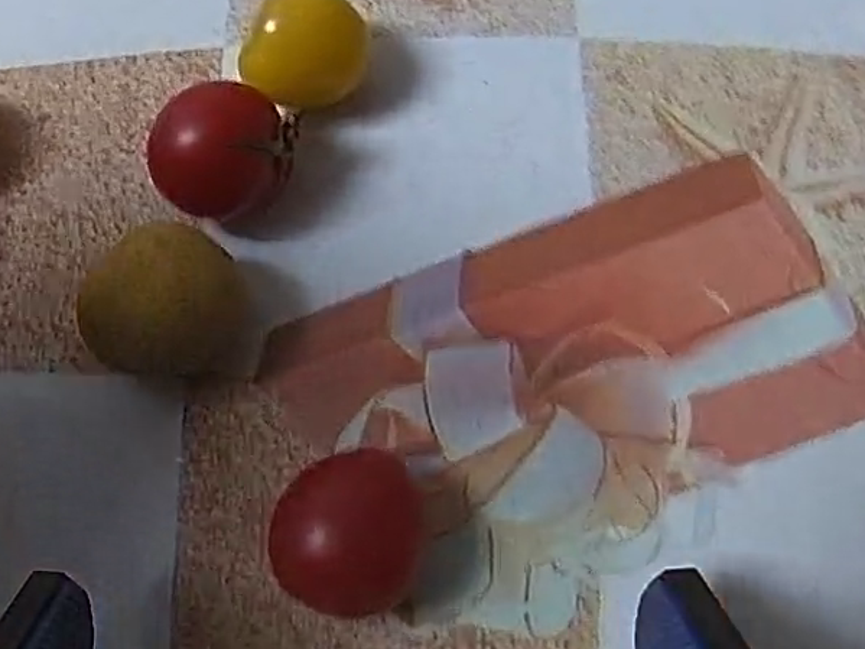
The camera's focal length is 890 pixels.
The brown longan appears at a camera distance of 0.127 m.
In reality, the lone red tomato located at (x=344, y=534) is 0.021 m wide.
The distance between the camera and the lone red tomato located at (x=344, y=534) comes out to 0.117 m.
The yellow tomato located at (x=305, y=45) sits 0.139 m from the camera.
